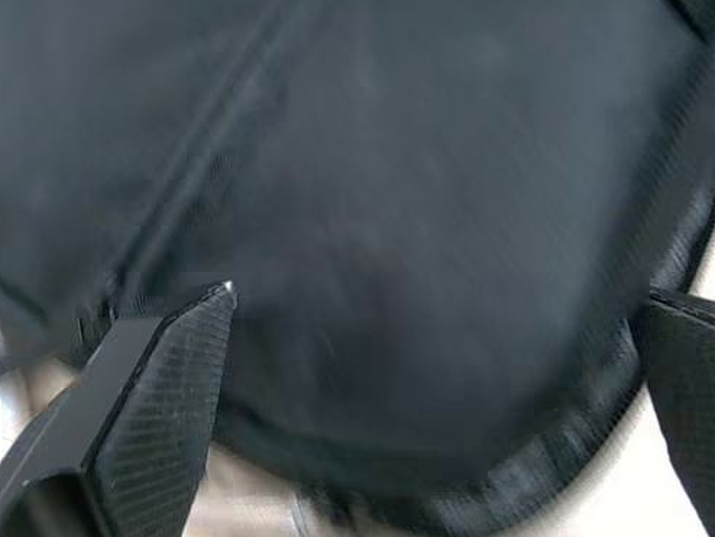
(1) Taking depth into account, what's the distance between the spot at (343, 310) and the spot at (550, 324)? (Unit: centimetres) Digits only.
Solution: 3.7
(2) Taking depth into account, what's the distance between the spot at (196, 209) and the spot at (138, 446)? (Unit: centimetres) Digits only.
Solution: 6.5
(3) Taking depth into account, what's the distance between the spot at (539, 119) and the spot at (529, 175)? (Unit: centimetres) Digits only.
Solution: 1.3
(4) How far into the scene is the spot at (343, 310), counting from the camera? (Unit: centimetres) Digits only.
Solution: 10.6
(5) Which is closest to the camera between the spot at (138, 446) and the spot at (74, 330)?
Solution: spot at (138, 446)
(6) More than 7.2 centimeters between the camera and the spot at (550, 324)? Return a boolean.
Solution: True
(7) For this image, determine the depth of the spot at (196, 209). (Unit: centimetres) Digits only.
Solution: 12.1
(8) Please report the distance between the lens and the spot at (539, 119). (Unit: centimetres) Digits only.
Solution: 10.8
